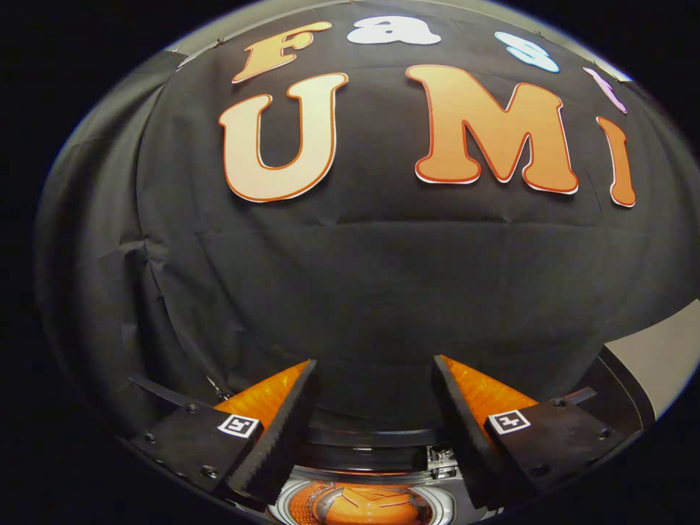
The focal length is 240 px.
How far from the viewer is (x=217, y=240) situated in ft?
1.808

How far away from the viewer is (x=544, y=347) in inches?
16.48

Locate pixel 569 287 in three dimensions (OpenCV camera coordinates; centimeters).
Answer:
(49.3, 6.0, 37.0)

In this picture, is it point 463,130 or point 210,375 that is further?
point 210,375

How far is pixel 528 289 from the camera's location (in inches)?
15.67

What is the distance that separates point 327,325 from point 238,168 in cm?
47.0

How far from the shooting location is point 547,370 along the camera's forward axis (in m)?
0.430

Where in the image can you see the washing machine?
(447,503)

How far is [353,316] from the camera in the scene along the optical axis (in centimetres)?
50.9

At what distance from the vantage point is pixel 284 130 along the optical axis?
0.427 m

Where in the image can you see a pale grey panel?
(666, 350)

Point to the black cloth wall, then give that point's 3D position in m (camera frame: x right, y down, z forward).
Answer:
(370, 292), at (0.042, 0.070, 0.481)

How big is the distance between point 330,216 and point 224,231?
0.953ft

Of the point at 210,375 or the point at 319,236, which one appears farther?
the point at 210,375

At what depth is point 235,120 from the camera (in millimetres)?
447

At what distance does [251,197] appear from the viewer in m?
0.484

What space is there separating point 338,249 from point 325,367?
36.9cm

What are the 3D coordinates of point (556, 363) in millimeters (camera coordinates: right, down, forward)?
(568, 322, 418)

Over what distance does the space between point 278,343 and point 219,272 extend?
0.888 feet

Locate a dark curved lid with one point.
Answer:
[370,448]
